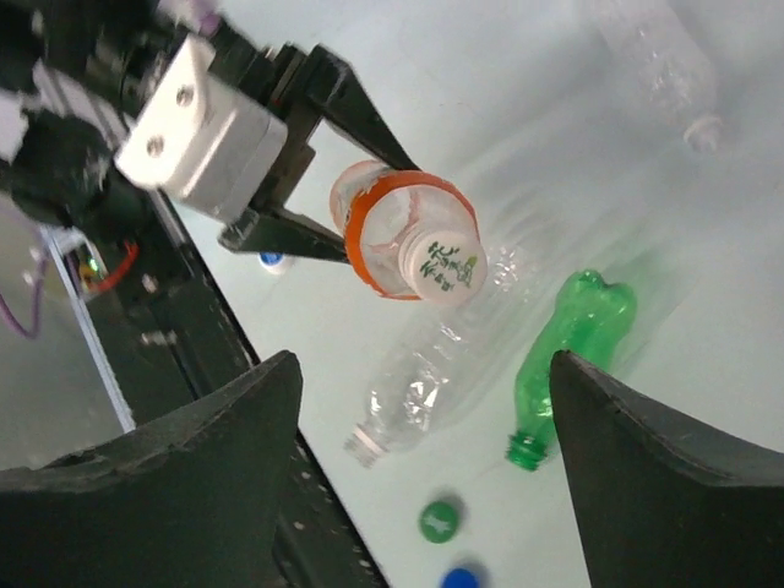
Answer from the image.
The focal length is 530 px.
Which way would you flick the white cap @ (x=441, y=254), right or left from the camera's view, to widen its gap to the green bottle @ (x=595, y=305)?
A: left
B: right
A
If I exchange the positions of the green bottle @ (x=595, y=305) and the white cap @ (x=441, y=254), which way does the white cap @ (x=441, y=254) travel in this photo, left or right?
A: right
B: left
A
